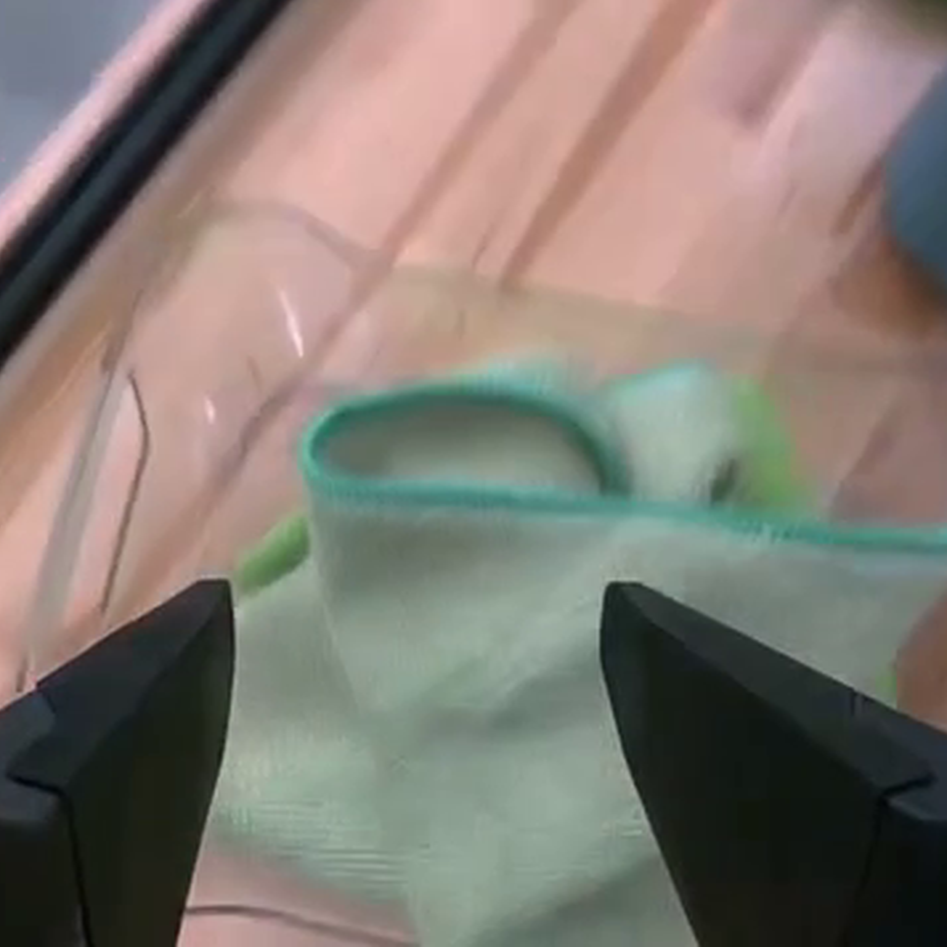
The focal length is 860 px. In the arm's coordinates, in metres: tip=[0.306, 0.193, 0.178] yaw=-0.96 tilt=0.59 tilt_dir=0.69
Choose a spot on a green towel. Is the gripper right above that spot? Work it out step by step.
Green towel: pixel (425, 775)
Going straight down, the gripper lands at: (419, 651)
Offset right in the picture ≈ 0.001 m
Offset up in the picture ≈ -0.029 m
Picture right, in the arm's axes = (cos(yaw), sin(yaw)) = (cos(-0.96), sin(-0.96)) = (0.574, -0.819)
Picture up, in the arm's axes = (-sin(yaw), cos(yaw)) = (0.819, 0.574)
Move = offset right * picture right + offset up * picture up = 0.001 * (0.574, -0.819) + (-0.029) * (0.819, 0.574) = (-0.023, -0.017) m
New position = tip + move = (0.306, 0.193) + (-0.023, -0.017) = (0.283, 0.176) m
Distance to move = sqrt((-0.023)^2 + (-0.017)^2) = 0.029 m
Lined up (within 0.02 m)? 0.029 >= 0.02, so no
